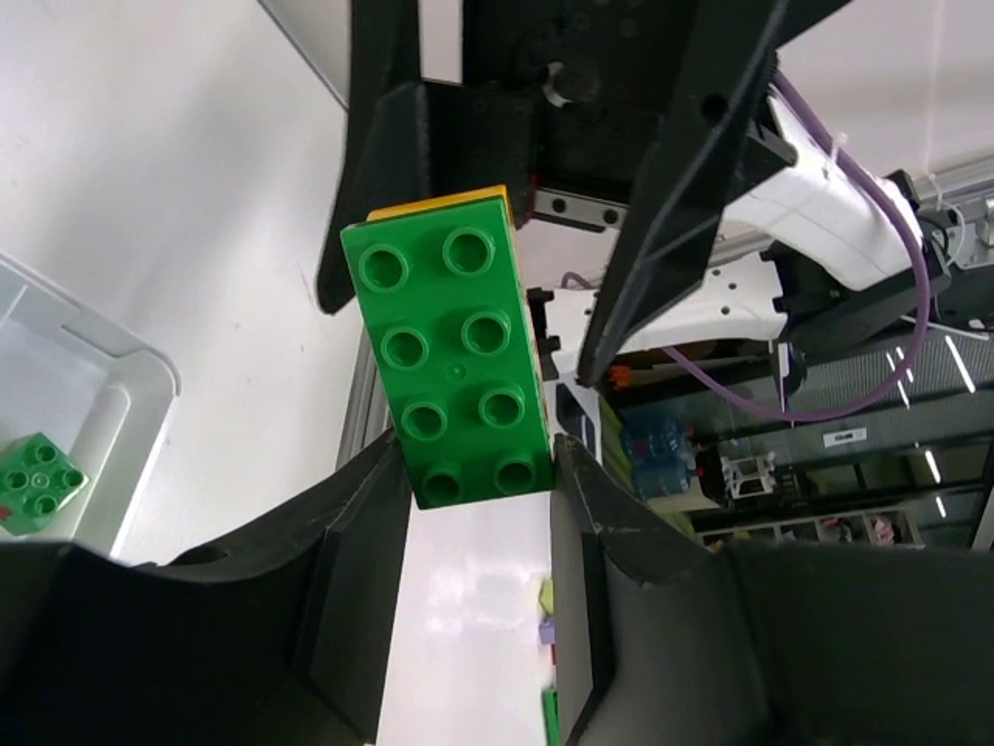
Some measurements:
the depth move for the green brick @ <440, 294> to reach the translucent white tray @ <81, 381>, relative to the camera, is farther
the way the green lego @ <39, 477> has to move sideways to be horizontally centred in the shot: right.
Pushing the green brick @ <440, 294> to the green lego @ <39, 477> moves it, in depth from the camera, farther
